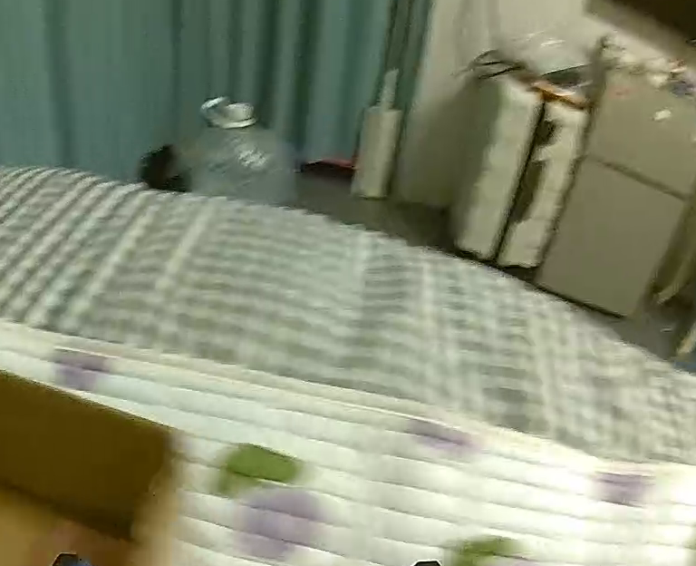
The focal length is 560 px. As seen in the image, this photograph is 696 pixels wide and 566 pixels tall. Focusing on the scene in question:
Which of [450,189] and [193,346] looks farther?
[450,189]

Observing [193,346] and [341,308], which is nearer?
[193,346]

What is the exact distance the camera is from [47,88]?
1.29 metres

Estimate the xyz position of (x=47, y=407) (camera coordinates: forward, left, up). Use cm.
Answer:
(20.8, 12.7, -4.9)

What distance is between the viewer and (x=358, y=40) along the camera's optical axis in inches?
77.04

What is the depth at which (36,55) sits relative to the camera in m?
1.21

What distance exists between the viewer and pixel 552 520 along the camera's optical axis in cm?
30.2

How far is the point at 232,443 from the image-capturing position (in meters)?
0.30

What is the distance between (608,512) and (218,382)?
26.3 centimetres

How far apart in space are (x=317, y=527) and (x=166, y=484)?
0.12 metres

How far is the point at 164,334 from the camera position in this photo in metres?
0.34

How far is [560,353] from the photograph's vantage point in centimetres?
41.5

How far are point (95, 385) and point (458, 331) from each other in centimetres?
25.2

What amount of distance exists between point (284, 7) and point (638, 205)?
53.74 inches

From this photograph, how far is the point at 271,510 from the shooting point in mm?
279

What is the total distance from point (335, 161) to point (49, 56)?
3.956 ft

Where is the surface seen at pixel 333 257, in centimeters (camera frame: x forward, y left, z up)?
(44.7, 1.1, 2.1)

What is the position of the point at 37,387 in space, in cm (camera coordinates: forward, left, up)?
(20.3, 12.7, -3.9)

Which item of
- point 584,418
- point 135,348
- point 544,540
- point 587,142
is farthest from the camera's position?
point 587,142

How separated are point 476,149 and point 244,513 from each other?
64.68 inches

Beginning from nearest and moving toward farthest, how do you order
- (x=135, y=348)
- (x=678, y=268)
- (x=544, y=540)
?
1. (x=544, y=540)
2. (x=135, y=348)
3. (x=678, y=268)

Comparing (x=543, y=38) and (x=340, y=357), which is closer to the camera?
(x=340, y=357)

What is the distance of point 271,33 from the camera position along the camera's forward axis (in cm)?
196.5
